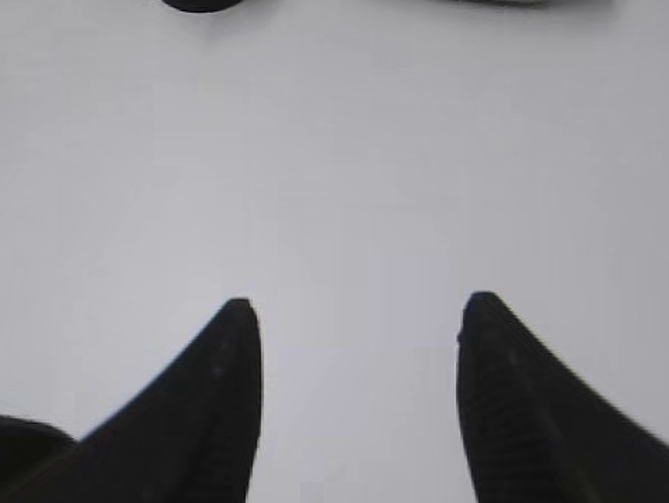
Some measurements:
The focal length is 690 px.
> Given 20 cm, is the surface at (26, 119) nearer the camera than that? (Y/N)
N
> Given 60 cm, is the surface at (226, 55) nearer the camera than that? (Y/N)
Y
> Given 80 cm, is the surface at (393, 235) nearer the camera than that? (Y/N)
Y
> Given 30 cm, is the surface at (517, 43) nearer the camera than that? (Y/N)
N
